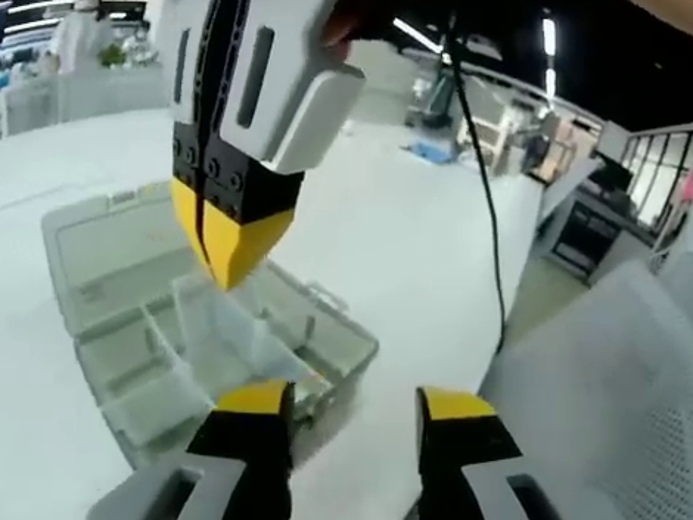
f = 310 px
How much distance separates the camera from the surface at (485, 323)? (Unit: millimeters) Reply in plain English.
In this image, the depth of the surface at (485, 323) is roughly 318 millimeters.
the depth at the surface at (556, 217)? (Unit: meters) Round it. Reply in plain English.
Looking through the camera, the surface at (556, 217) is about 2.46 meters away.
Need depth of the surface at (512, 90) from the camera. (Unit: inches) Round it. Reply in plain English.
The surface at (512, 90) lies at roughly 163 inches from the camera.
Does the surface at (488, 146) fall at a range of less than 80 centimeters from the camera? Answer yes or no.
No
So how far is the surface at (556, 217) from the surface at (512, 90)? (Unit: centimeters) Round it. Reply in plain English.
From the surface at (556, 217) to the surface at (512, 90) it is 305 centimeters.
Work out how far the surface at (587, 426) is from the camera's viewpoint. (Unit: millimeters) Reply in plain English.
From where the picture was taken, the surface at (587, 426) is about 134 millimeters away.
